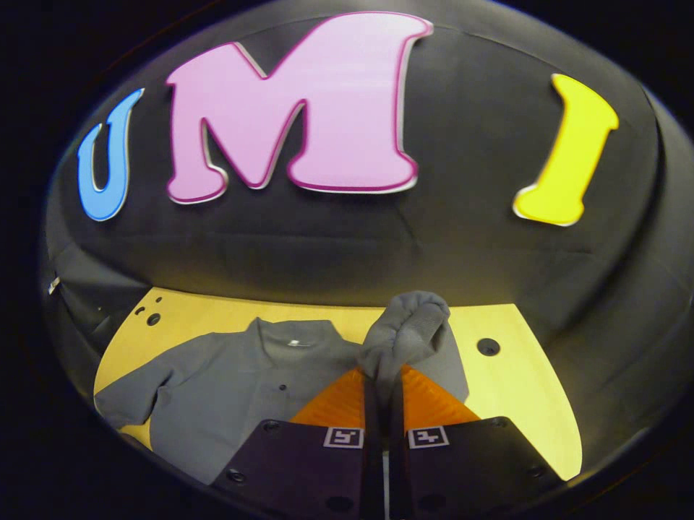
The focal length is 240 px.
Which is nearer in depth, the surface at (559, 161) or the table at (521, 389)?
The surface at (559, 161)
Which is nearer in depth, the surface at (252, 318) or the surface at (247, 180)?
The surface at (247, 180)
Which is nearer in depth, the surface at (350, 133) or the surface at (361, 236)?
The surface at (350, 133)
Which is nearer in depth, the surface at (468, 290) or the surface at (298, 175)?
The surface at (298, 175)
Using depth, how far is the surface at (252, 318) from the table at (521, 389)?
57.5 centimeters
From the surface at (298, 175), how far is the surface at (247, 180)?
6.9 centimeters
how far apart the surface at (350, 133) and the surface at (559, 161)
27.4 centimeters
